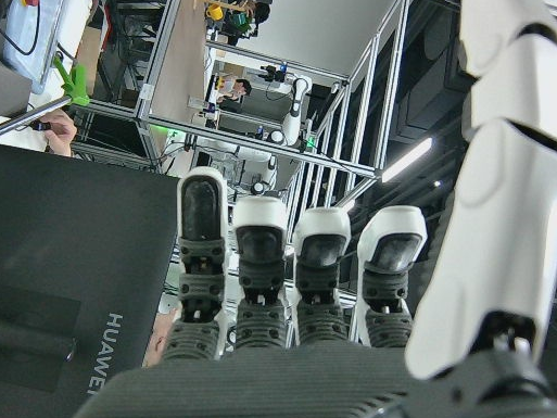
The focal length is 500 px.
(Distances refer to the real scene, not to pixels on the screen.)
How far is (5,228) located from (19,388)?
22.3 centimetres

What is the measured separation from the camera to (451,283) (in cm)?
10.1

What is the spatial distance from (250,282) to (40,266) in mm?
590

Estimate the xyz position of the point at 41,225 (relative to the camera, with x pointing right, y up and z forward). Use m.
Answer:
(-0.339, -0.023, 0.718)

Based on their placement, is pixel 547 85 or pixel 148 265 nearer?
pixel 547 85

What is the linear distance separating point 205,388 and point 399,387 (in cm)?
4.0

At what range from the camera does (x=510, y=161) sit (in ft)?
0.32

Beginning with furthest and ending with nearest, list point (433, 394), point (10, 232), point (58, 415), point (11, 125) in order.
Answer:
point (11, 125) > point (10, 232) > point (58, 415) > point (433, 394)

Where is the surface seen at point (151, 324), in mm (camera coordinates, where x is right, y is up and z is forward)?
(-175, -158, 688)

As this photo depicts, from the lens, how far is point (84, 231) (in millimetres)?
715

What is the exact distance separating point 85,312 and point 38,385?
0.355 feet

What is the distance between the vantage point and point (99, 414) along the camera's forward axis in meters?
0.10

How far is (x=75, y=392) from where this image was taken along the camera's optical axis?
0.65m

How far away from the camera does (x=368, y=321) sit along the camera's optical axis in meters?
0.19

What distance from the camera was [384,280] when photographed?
189 mm

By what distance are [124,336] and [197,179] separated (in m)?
0.56

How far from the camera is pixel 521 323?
93mm

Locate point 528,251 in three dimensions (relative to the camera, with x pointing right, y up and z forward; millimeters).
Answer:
(46, -8, 94)

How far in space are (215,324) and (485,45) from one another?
0.12 meters

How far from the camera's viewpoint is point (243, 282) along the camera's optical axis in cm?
20.5

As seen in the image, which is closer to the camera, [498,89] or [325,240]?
[498,89]

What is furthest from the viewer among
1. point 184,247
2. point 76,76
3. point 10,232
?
point 76,76

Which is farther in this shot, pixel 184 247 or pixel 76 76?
pixel 76 76
